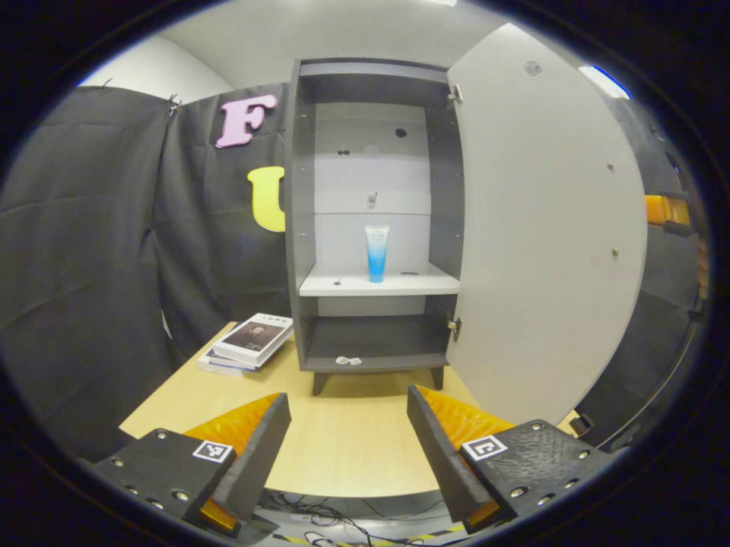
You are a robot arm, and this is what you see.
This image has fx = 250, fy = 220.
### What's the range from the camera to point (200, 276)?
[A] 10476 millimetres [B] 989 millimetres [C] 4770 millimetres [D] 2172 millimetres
[B] 989 millimetres

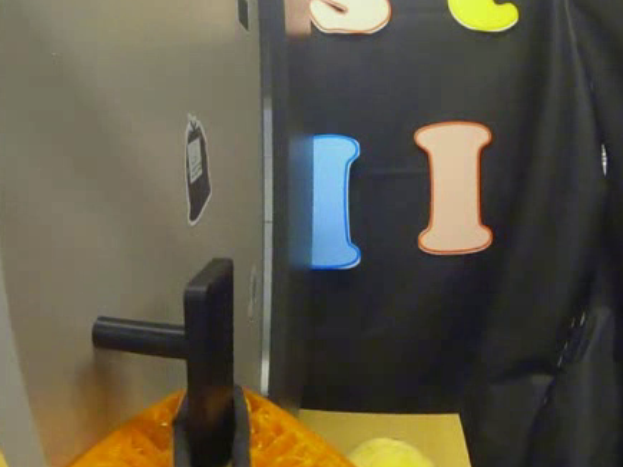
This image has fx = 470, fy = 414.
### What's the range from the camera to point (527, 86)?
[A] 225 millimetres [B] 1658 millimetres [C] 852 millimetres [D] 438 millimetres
[C] 852 millimetres

